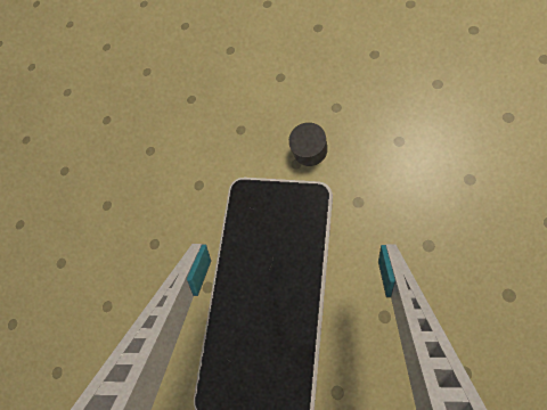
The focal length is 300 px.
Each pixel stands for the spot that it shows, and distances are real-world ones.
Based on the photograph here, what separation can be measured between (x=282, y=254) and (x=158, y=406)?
12.1 cm

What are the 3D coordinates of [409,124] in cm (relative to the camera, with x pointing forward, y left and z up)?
(19.8, -9.5, 5.6)

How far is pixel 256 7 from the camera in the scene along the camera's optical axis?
0.253 meters

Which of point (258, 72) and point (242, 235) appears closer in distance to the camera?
point (242, 235)

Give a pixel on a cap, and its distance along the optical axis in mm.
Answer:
(308, 144), 195 mm

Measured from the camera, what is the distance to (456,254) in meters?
0.172

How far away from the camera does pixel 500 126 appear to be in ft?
0.598

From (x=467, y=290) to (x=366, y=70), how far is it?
16.7 centimetres

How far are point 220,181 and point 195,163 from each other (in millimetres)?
26

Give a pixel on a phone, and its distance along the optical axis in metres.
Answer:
(267, 297), 0.186 metres

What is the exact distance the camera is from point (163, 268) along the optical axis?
21.7 centimetres

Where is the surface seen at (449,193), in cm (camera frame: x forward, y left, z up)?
(18.1, -11.4, 0.8)

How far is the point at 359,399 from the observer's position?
0.168m

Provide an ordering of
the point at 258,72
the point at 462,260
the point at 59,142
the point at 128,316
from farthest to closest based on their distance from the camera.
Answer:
1. the point at 59,142
2. the point at 258,72
3. the point at 128,316
4. the point at 462,260

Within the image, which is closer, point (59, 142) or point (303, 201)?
point (303, 201)

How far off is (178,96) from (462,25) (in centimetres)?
22.4

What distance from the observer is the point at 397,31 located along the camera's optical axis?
217 mm

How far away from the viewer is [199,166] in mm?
229

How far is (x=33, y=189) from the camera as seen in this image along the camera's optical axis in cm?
26.0
